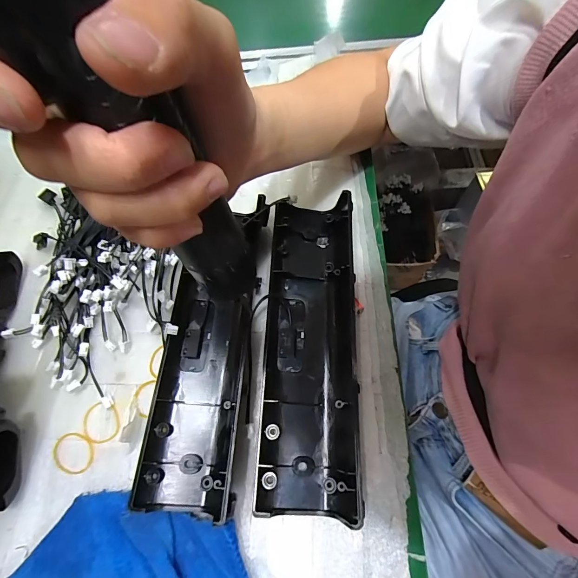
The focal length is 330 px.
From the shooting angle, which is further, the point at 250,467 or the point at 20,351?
the point at 20,351

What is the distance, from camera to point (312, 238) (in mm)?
305

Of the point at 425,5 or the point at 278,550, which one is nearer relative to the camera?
the point at 278,550

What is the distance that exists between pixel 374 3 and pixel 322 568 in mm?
774

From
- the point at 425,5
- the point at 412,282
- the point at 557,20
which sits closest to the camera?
the point at 557,20

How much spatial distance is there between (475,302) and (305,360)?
155 mm

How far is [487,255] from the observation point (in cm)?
25.1

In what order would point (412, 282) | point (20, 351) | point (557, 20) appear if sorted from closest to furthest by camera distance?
1. point (557, 20)
2. point (20, 351)
3. point (412, 282)

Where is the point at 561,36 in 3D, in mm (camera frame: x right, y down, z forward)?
(155, -143, 185)

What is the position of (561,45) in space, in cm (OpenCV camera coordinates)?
(15.6, -14.0, 18.7)

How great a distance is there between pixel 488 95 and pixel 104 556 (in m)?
0.405

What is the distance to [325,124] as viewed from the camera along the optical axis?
23.4 centimetres

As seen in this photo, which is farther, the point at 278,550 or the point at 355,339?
the point at 355,339

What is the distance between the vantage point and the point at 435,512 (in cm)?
36.4

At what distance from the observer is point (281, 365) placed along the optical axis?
0.847 feet

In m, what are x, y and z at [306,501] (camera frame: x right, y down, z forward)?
(0.012, 0.144, 0.221)

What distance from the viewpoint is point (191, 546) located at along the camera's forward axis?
8.58 inches

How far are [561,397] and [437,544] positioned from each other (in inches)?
10.37

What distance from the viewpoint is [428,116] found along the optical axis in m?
0.270

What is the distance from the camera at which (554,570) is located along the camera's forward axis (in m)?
0.305

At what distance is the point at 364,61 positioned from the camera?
0.905ft

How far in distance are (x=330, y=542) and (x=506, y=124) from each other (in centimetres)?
32.1

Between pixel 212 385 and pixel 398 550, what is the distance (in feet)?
0.555
